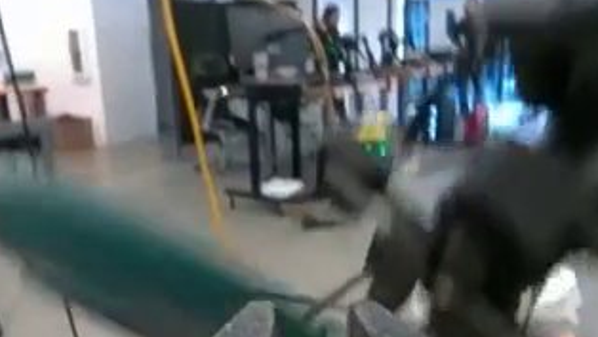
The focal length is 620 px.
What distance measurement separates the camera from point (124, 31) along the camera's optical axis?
245.37 inches

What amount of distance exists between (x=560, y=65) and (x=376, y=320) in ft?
0.719

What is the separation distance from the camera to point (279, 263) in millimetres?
3408

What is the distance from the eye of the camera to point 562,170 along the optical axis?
288 mm

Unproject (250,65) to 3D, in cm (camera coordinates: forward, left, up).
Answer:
(438.6, 34.7, 70.8)

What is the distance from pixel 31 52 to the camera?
606.6 cm

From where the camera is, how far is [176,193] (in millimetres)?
4699

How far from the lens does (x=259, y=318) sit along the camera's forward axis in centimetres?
9.5

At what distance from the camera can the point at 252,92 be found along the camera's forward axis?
14.117 ft

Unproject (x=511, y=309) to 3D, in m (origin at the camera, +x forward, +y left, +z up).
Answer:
(0.278, -0.095, -0.064)

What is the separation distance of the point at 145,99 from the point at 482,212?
6.368 meters

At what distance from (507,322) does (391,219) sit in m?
0.069

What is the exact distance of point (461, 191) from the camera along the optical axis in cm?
28.3

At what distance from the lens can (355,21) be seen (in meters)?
5.666

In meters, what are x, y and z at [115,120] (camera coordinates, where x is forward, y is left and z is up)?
(6.255, 1.878, 0.480)

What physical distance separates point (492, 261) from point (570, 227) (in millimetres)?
36

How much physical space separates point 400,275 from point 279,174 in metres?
4.497
